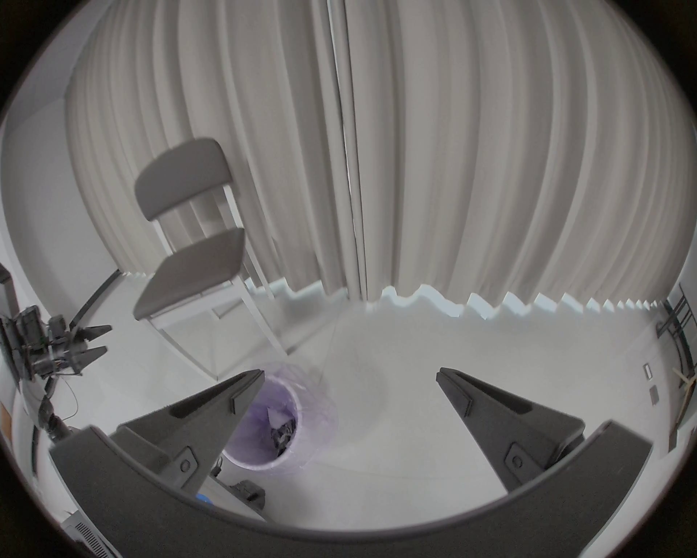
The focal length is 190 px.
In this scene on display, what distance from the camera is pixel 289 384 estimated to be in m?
0.389

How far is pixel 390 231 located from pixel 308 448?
70.3 centimetres

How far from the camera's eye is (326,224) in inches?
28.17

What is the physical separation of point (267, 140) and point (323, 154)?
205 mm

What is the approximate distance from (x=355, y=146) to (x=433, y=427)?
34.18 inches

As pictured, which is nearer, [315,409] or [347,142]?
[315,409]

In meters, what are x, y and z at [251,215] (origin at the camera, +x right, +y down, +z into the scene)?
(-0.444, -0.297, 0.789)

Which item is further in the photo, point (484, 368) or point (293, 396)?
point (484, 368)

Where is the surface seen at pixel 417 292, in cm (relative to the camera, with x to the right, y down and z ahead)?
(34.8, 6.0, 89.8)

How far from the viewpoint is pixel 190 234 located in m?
0.870

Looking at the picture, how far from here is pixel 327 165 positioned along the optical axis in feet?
1.975

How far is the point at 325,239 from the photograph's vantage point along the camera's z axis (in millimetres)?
742

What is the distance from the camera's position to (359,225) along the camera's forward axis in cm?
62.5

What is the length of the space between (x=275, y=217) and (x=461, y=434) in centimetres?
101.0

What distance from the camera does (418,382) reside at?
576 millimetres

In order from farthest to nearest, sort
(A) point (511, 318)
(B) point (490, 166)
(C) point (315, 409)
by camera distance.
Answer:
1. (A) point (511, 318)
2. (B) point (490, 166)
3. (C) point (315, 409)

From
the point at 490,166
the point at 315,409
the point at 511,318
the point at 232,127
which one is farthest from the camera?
the point at 511,318

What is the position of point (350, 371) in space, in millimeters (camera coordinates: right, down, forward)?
(14, 330, 639)

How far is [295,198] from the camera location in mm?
677

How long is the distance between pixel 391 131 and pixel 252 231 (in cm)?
72.8

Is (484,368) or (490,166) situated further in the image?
(484,368)

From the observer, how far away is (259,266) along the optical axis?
2.740 feet

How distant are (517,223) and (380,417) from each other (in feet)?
2.608
